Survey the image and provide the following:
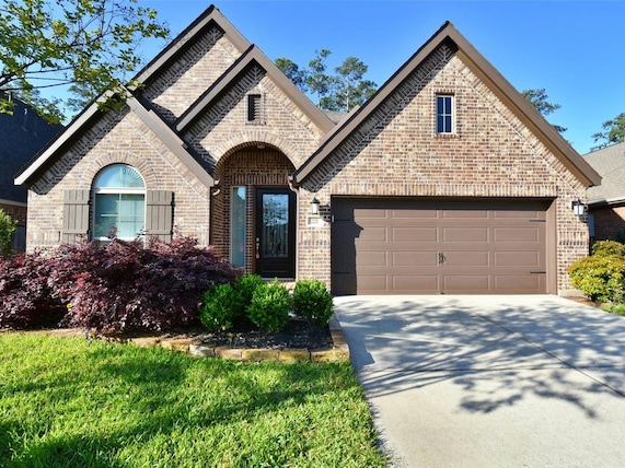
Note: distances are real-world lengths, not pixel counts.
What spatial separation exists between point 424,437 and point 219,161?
27.4 ft

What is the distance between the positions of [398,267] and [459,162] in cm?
305

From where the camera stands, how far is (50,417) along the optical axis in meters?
3.01

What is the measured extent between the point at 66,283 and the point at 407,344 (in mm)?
4956

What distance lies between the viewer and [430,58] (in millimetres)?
8907

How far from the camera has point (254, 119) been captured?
963cm

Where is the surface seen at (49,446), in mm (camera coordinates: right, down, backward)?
(-1907, 1547, -2613)

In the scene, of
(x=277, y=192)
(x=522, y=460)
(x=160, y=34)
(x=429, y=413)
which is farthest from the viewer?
(x=277, y=192)

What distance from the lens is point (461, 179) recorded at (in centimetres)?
875

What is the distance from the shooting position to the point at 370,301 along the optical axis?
26.4 feet

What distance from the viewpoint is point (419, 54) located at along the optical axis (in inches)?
345

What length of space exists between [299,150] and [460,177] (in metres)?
4.21

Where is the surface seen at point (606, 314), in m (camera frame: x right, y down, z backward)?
(5.80, 1.58, -6.81)

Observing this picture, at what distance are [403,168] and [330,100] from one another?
114 feet

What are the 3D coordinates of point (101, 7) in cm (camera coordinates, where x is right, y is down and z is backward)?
(-284, -306, -482)

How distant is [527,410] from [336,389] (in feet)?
5.82

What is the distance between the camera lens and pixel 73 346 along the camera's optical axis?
4.65m

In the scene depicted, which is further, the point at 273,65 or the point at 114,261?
the point at 273,65

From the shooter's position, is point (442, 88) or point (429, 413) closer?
point (429, 413)

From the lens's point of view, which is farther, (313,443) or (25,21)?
(25,21)

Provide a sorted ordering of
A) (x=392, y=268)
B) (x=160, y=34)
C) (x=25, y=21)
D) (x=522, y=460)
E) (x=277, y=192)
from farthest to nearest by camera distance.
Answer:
(x=277, y=192) > (x=392, y=268) > (x=160, y=34) > (x=25, y=21) > (x=522, y=460)

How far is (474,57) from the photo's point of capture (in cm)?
869

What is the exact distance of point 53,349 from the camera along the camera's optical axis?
4.54 m
